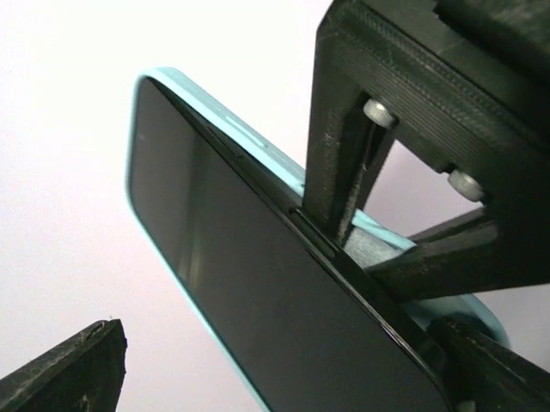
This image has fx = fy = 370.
> Under 5 centimeters from my fingertips to the phone? Answer yes or no.
yes
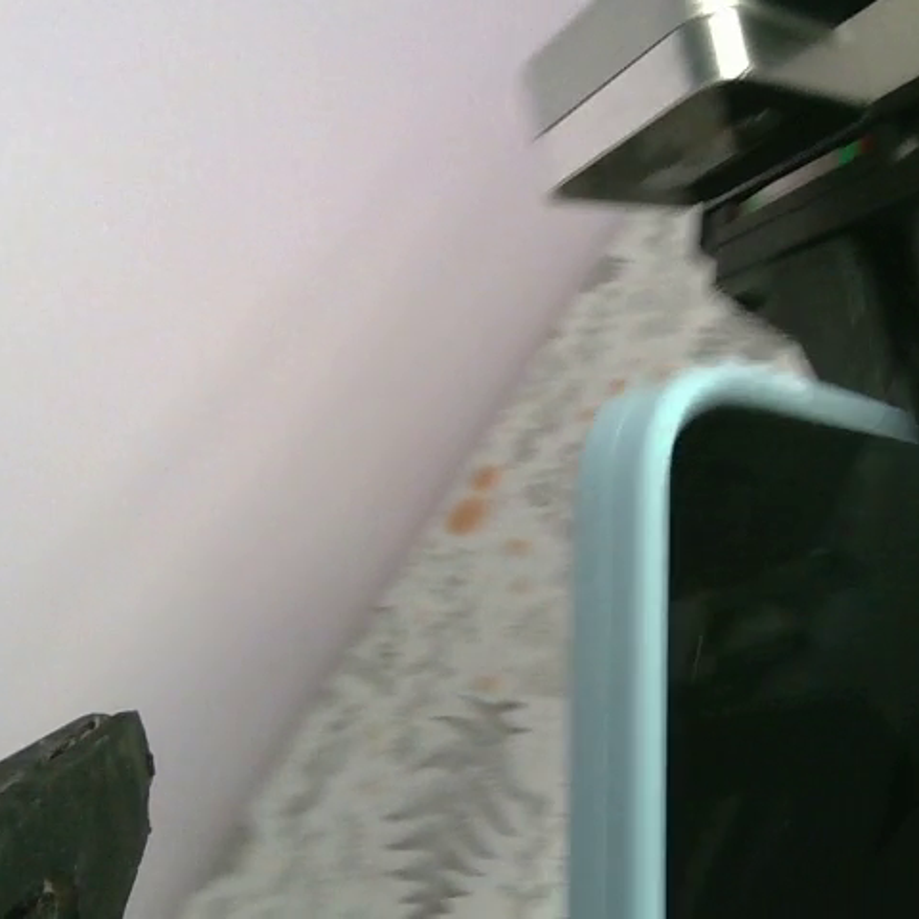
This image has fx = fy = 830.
> Under 7.4 centimeters from my fingertips to the phone? Answer yes or no.
yes
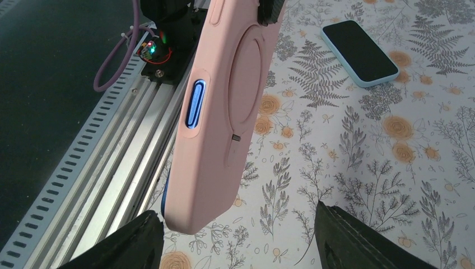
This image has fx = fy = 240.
> Under 60 centimeters from my fingertips to the phone at (371, 69)? Answer yes or no.
yes
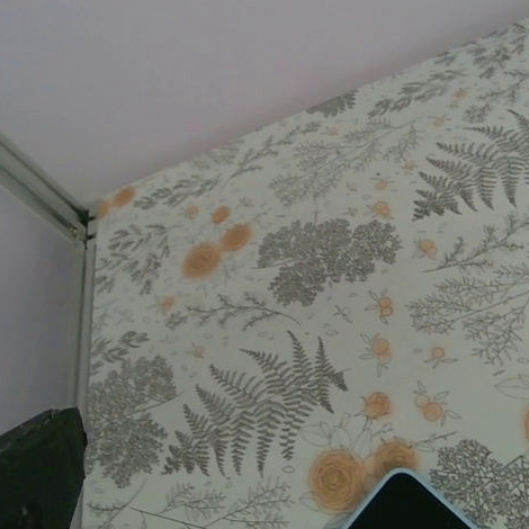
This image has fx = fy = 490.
> Under 10 centimeters from my fingertips to the phone? Answer yes or no.
no
